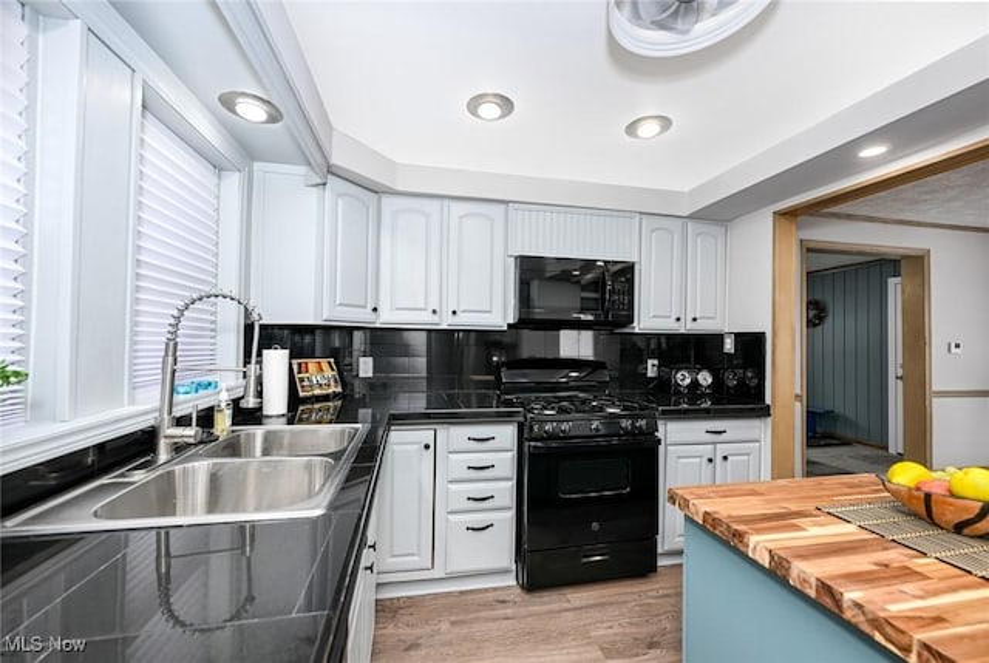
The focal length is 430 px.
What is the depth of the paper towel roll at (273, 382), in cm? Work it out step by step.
Opposite edges: (276, 348), (274, 417)
Actual span ≈ 32.1 cm
Apparent span = √((276 - 274)² + (417 - 348)²) = 69 px
Distance from the camera = focal length · actual span / apparent span = 430 · 32.1 / 69 = 200.0 cm
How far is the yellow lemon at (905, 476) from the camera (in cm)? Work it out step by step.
Opposite edges: (887, 469), (930, 478)
Actual span ≈ 10.0 cm
Apparent span = √((930 - 887)² + (478 - 469)²) = 44 px
Distance from the camera = focal length · actual span / apparent span = 430 · 10.0 / 44 = 97.7 cm
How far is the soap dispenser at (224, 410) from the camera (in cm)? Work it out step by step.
Opposite edges: (223, 384), (221, 437)
Actual span ≈ 19.7 cm
Apparent span = √((223 - 221)² + (437 - 384)²) = 53 px
Distance from the camera = focal length · actual span / apparent span = 430 · 19.7 / 53 = 159.8 cm
